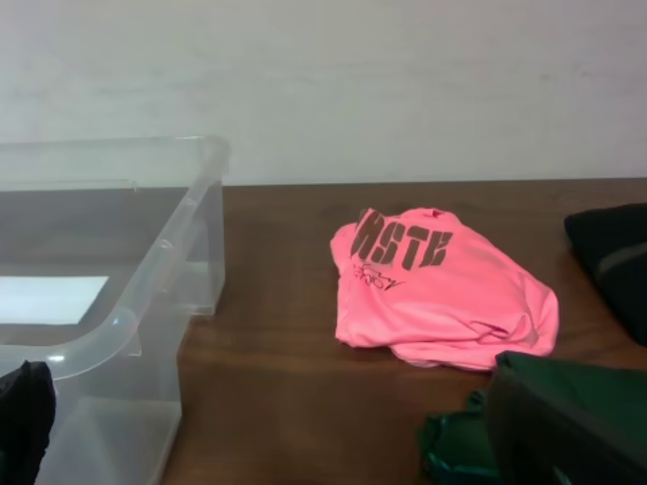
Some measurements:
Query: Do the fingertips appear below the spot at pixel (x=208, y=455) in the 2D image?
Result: No.
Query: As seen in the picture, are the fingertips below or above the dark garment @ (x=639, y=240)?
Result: Below.
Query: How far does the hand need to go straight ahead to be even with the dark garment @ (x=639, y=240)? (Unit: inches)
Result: 10.2 inches.
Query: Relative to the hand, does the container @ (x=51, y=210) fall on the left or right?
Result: Left.
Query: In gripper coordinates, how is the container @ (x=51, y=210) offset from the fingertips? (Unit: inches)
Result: 8.5 inches left, 3.2 inches down and 13.0 inches forward.
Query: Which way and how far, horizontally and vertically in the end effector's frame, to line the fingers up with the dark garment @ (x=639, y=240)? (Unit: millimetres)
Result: 308 millimetres right and 79 millimetres down.
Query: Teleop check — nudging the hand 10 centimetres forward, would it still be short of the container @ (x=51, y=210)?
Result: Yes.
